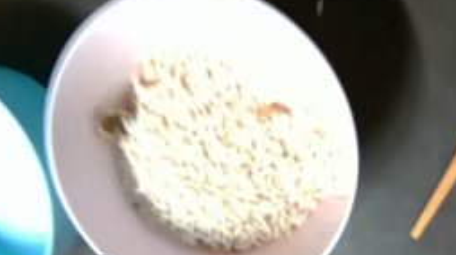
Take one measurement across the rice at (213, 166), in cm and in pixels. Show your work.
Real span ≈ 6.8 cm
Edge pixels: (174, 233), (257, 94)
Span in pixels = √((257 − 174)² + (233 − 94)²) = 162 px
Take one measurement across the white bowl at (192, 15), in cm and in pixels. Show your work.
Real span ≈ 12.0 cm
Edge pixels: (75, 32), (327, 254)
Span in pixels = √((327 − 75)² + (254 − 32)²) = 336 px
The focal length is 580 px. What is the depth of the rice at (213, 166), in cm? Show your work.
Depth = focal length × real span ÷ span in pixels = 580 × 6.8 ÷ 162 = 24.3 cm
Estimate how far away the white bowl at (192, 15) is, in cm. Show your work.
Depth = focal length × real span ÷ span in pixels = 580 × 12.0 ÷ 336 = 20.7 cm
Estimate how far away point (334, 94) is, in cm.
19.4
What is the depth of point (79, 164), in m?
0.230
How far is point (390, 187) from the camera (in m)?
0.241
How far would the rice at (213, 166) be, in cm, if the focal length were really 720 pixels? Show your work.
Depth = focal length × real span ÷ span in pixels = 720 × 6.8 ÷ 162 = 30.2 cm
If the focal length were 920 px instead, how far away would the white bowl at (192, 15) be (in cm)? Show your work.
Depth = focal length × real span ÷ span in pixels = 920 × 12.0 ÷ 336 = 32.9 cm
